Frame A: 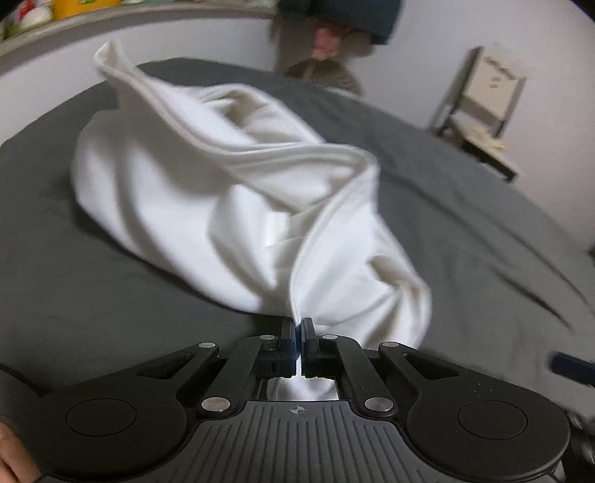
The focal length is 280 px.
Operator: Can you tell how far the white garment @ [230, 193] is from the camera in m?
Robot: 0.168 metres
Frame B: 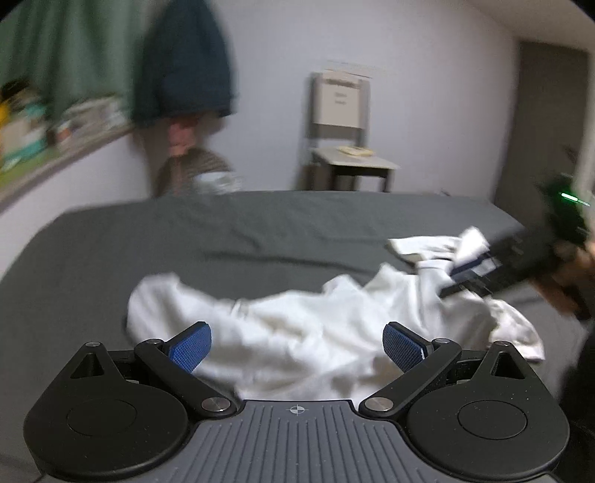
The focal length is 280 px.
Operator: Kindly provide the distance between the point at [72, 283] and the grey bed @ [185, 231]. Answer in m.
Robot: 0.243 metres
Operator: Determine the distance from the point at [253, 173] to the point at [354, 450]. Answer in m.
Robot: 1.840 metres
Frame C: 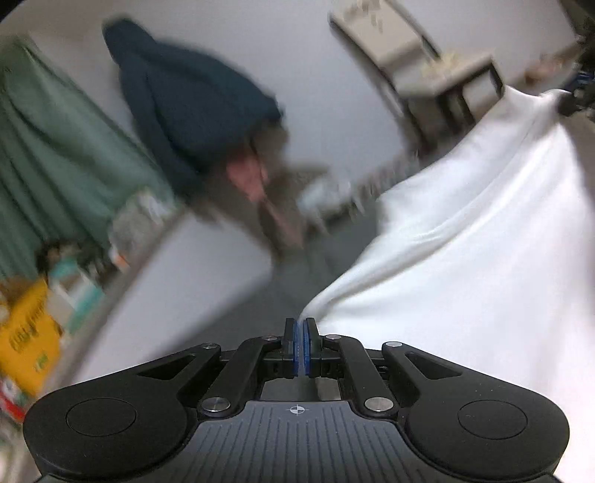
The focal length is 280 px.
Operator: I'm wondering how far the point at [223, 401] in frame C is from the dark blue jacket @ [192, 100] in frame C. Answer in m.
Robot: 1.134 metres
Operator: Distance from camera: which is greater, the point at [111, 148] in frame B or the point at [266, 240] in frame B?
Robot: the point at [111, 148] in frame B
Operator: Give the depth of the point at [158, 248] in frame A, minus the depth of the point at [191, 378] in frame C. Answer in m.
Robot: 0.081 metres
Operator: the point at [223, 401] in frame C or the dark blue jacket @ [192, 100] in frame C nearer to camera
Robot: the point at [223, 401] in frame C
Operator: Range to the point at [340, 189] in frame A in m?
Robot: 0.185 metres
